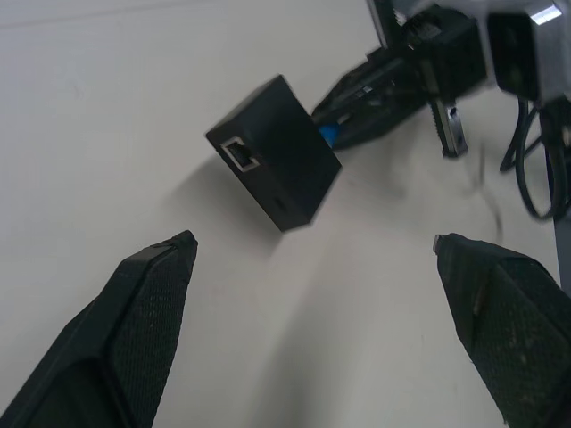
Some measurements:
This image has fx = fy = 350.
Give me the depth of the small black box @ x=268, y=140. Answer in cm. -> 15.8 cm
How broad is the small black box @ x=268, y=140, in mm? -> 59 mm
